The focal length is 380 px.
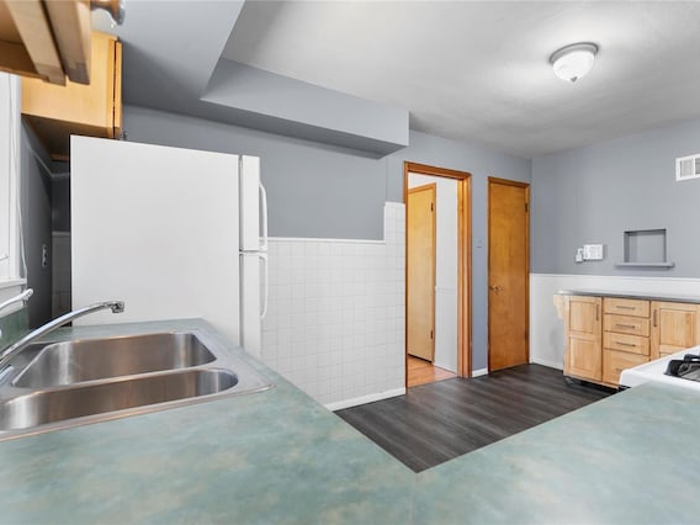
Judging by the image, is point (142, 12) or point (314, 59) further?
point (314, 59)

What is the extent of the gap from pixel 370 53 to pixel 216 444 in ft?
7.42

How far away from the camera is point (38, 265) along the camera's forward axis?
1.92m

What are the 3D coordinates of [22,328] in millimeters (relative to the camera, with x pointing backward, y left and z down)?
(-1548, 1283, 259)

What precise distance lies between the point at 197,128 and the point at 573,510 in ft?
9.08

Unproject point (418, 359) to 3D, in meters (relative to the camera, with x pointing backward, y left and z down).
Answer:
(-4.58, -0.84, 1.18)

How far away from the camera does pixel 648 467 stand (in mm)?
527

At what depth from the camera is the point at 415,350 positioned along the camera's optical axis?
4617 mm

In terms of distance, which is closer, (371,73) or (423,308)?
(371,73)

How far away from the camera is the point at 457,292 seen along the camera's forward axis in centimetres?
395

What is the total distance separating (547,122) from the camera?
326 centimetres

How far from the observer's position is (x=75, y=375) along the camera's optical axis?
4.75 ft

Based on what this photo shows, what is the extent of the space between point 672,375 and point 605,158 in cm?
354

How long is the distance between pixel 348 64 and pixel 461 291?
96.7 inches

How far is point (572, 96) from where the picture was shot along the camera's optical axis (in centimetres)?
275

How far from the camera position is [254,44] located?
2.19m

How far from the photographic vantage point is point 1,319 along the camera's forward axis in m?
1.28

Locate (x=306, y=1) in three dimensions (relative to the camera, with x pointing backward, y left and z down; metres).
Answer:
(-1.82, 0.21, -1.24)

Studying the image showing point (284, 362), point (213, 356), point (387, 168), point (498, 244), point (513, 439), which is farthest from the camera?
point (498, 244)

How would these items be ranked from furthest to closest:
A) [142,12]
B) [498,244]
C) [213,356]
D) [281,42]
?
[498,244]
[281,42]
[142,12]
[213,356]

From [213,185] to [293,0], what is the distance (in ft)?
3.17

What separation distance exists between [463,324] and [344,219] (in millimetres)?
1752

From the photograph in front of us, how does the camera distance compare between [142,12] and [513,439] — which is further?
[142,12]
